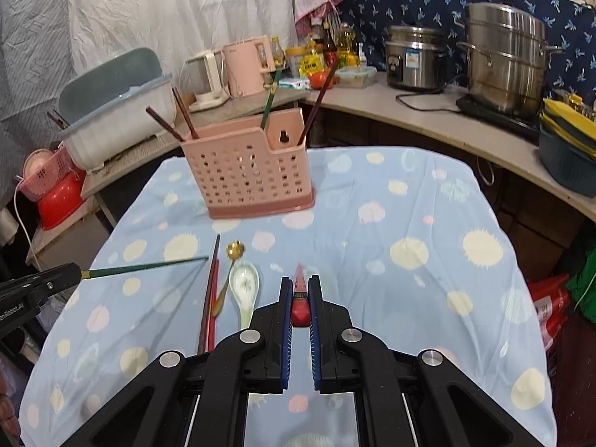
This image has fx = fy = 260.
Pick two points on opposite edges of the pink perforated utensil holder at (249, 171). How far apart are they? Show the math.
Actual span ≈ 16.3 cm
Opposite edges: (239, 118), (256, 216)
Span in the image = sqrt((256 - 239)^2 + (216 - 118)^2) = 99 px
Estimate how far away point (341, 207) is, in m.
0.404
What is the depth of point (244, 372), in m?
0.064
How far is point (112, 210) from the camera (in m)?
0.643
